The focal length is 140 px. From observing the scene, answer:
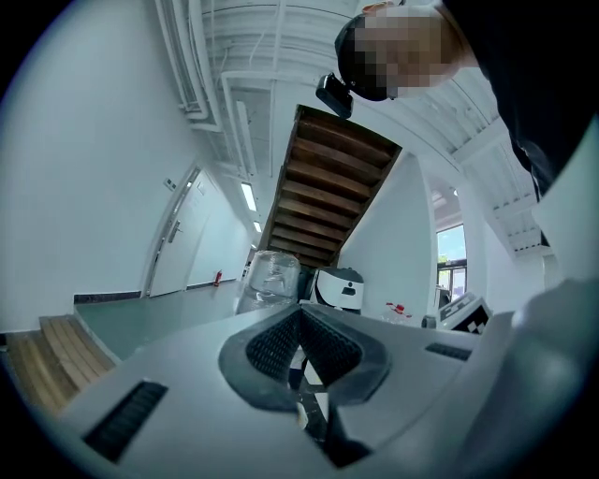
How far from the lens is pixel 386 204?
1582 mm

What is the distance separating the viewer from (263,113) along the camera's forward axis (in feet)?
4.413

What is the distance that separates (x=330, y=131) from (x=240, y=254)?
3768 mm

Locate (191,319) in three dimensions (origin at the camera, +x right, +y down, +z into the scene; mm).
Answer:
(-1397, 1065, 1406)

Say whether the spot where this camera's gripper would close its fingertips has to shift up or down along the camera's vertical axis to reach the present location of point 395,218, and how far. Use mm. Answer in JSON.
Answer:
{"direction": "up", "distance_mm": 258}

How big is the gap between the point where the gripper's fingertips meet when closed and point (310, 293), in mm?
1620

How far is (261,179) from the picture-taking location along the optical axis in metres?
2.595

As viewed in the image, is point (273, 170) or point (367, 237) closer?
point (367, 237)

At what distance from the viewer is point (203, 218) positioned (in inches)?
88.32

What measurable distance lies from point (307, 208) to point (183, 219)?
1.839m

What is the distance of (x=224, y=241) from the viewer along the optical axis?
335.4cm

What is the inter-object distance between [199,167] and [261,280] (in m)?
1.886

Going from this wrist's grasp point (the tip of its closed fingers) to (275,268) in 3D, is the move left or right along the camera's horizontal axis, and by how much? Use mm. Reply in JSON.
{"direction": "left", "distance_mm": 247}

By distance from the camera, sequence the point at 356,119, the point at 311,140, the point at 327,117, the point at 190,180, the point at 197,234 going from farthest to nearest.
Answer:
1. the point at 197,234
2. the point at 190,180
3. the point at 311,140
4. the point at 327,117
5. the point at 356,119

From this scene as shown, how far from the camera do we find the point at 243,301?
48.88 inches

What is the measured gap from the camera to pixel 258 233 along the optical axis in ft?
13.534

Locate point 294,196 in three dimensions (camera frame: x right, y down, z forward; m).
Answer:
(-0.078, -0.567, 1.945)

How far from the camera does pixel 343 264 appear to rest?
226.0 centimetres

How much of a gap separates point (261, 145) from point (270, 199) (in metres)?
1.518

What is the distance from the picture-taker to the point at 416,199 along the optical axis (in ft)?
3.676

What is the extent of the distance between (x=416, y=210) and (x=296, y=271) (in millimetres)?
1338

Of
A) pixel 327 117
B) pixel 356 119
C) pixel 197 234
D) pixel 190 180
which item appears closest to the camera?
pixel 356 119

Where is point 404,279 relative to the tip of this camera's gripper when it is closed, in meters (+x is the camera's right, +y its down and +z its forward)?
(0.903, 0.314, 0.929)

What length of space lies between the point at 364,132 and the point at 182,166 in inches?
88.85

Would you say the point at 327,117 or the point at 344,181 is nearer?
the point at 327,117

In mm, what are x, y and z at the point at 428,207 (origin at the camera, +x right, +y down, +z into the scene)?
(1124, -263, 976)

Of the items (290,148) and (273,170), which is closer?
(290,148)
